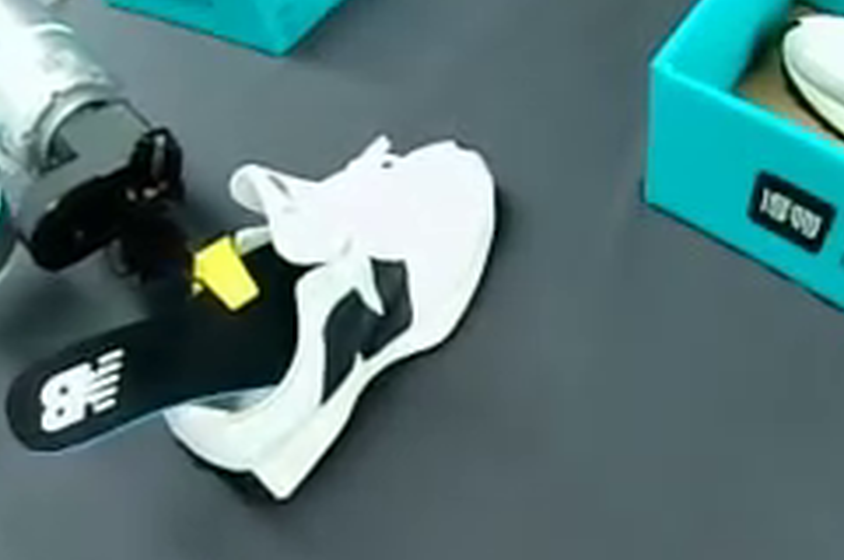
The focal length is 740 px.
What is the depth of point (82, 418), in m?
0.368
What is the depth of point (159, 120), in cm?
66.5
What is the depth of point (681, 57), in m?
0.436
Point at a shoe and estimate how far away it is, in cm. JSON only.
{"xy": [386, 236], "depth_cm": 47.8}
